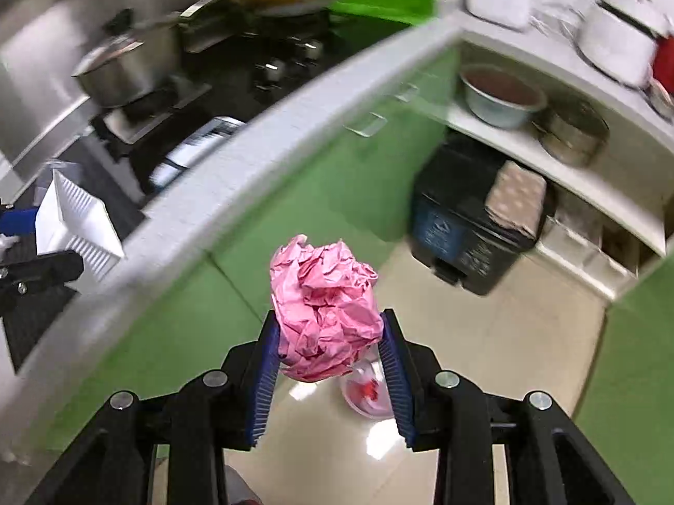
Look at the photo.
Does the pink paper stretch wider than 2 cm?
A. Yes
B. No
A
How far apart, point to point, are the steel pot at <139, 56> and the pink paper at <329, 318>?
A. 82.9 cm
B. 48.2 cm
B
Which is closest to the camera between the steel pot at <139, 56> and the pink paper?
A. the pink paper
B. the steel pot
A
